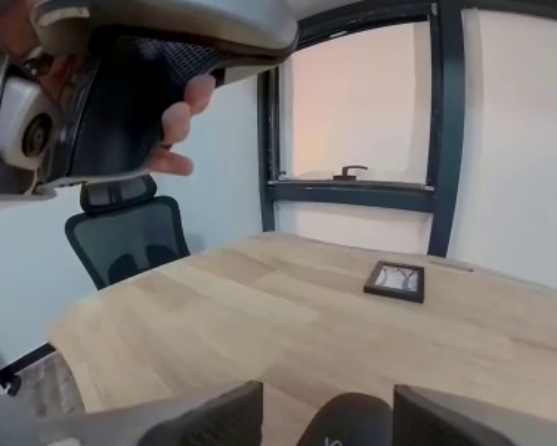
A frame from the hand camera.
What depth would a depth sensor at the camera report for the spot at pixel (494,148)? Around 61 cm.
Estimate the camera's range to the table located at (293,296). Around 40 cm.
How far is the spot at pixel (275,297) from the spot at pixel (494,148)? Around 93 cm.
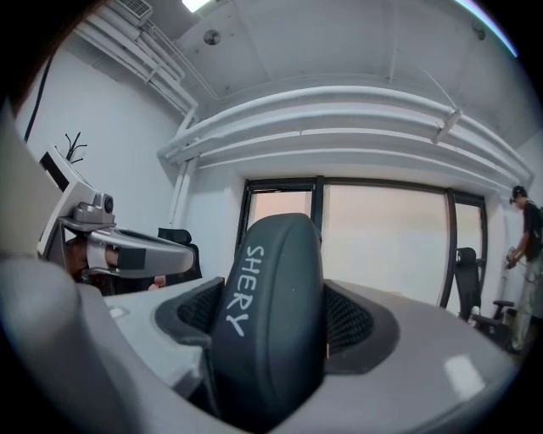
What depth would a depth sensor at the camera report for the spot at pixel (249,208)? Around 164 cm.
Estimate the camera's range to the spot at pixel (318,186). Around 131 cm.
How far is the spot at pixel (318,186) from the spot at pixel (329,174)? Around 18 cm.
